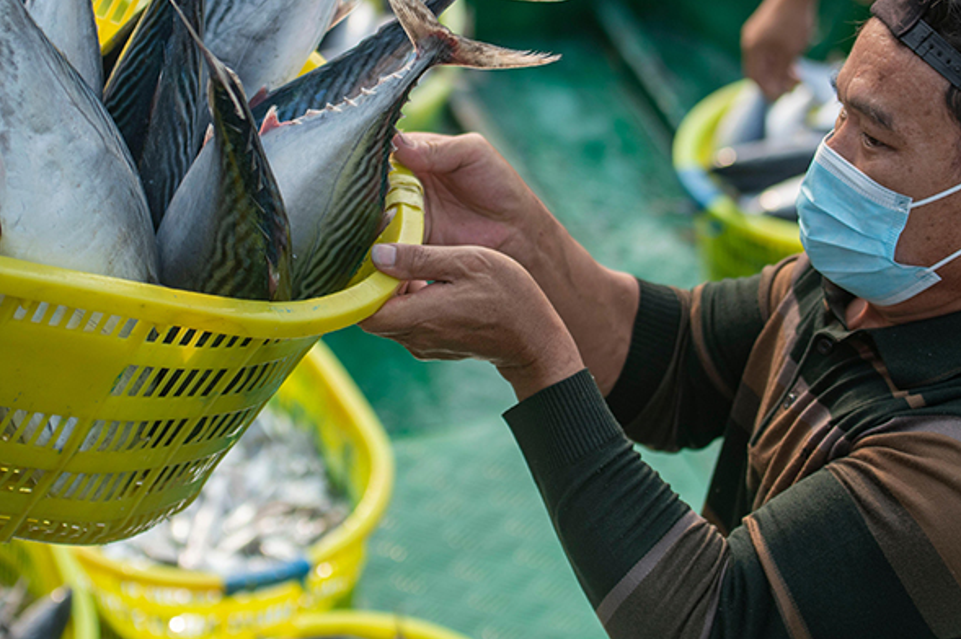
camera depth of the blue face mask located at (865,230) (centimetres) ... 142
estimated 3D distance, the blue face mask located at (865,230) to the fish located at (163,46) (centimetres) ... 58
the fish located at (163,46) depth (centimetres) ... 135
